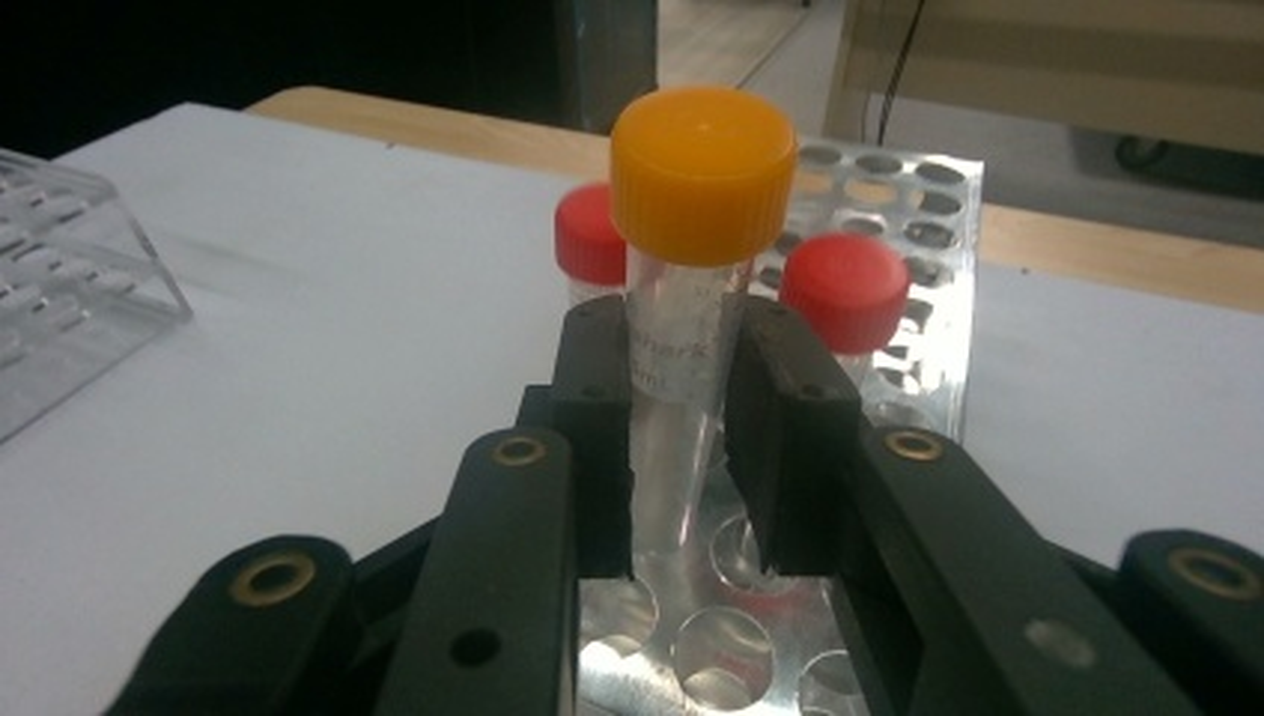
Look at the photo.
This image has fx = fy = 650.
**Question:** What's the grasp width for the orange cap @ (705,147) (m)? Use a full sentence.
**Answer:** The span of the orange cap @ (705,147) from edge to edge is 0.018 metres.

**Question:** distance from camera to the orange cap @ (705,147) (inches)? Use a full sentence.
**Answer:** Seen from the camera, the orange cap @ (705,147) lies at a depth of 2.5 inches.

